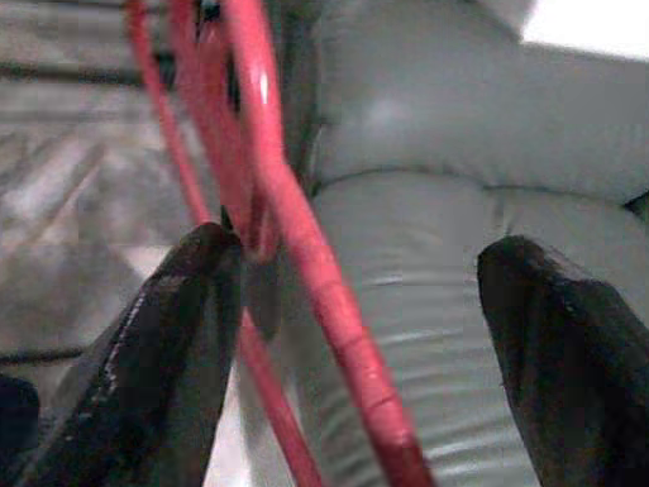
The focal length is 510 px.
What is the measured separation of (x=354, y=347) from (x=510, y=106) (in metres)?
0.627

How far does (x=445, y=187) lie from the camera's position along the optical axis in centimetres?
61.7

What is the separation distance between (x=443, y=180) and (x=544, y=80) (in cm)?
19.1

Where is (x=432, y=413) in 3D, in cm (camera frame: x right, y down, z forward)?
(9.3, 14.7, 45.3)

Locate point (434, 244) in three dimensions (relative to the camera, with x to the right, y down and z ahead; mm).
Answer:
(121, 1, 566)

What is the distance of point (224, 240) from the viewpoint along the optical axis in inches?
3.60

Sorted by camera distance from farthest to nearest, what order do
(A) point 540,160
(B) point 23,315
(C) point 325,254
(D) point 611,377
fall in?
(B) point 23,315 > (A) point 540,160 > (C) point 325,254 > (D) point 611,377

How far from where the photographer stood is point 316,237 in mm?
89

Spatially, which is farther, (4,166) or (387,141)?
(4,166)

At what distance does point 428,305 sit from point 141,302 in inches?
18.55

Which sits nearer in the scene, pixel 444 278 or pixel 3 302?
pixel 444 278

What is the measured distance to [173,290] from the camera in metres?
0.072

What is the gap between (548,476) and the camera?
3.08 inches

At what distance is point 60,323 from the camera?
959 millimetres

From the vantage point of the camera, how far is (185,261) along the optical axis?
82 millimetres

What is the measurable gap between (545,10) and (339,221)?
0.373 meters

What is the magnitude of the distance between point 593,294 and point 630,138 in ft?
2.388

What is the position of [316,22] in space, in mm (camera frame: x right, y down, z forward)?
(-9, -278, 630)

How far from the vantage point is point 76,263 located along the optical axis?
105.7cm

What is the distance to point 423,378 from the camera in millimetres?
472

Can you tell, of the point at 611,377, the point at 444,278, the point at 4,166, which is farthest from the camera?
the point at 4,166

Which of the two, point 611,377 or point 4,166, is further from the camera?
point 4,166

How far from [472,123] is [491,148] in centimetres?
4.6
